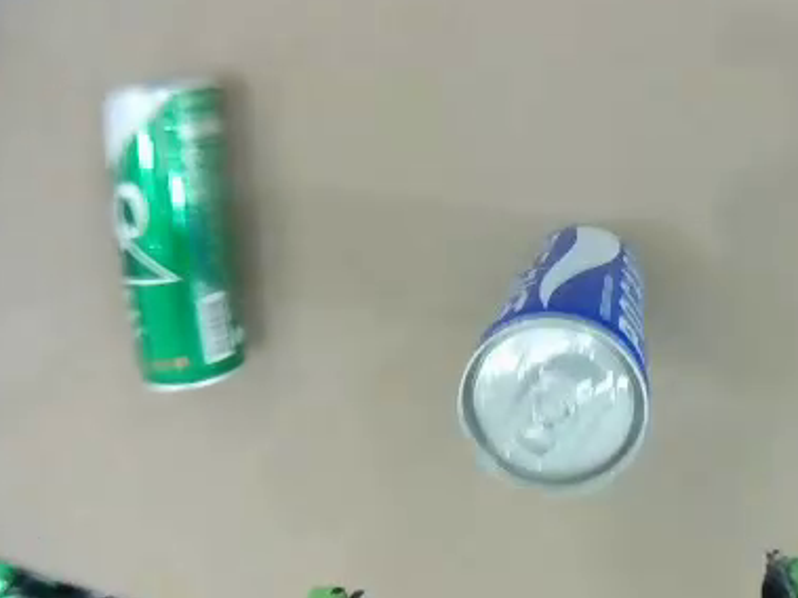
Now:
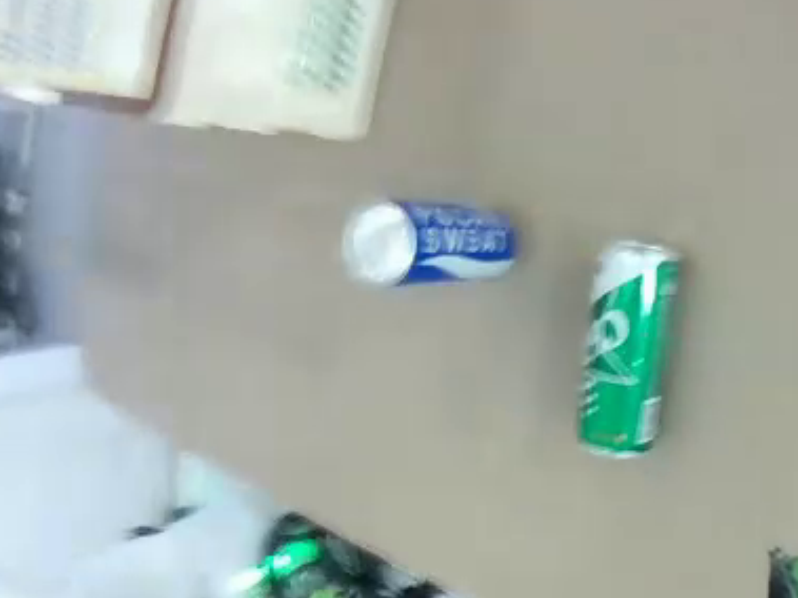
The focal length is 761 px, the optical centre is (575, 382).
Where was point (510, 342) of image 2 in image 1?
[60, 266]
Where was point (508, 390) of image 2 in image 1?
[75, 330]
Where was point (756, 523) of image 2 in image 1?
[416, 429]
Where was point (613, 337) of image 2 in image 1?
[132, 222]
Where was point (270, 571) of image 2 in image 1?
out of view
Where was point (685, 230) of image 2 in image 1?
[220, 49]
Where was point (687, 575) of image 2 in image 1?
[353, 518]
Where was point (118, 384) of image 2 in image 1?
out of view
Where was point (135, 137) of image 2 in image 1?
out of view
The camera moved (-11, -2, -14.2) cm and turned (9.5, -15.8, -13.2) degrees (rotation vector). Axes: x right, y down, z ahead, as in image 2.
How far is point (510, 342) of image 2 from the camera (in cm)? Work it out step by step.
Match in image 1: (60, 266)
Lens distortion: too large to triangulate
Estimated depth ≈ 55.1 cm
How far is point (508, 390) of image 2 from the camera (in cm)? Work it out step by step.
Match in image 1: (75, 330)
Lens distortion: too large to triangulate
Estimated depth ≈ 55.8 cm
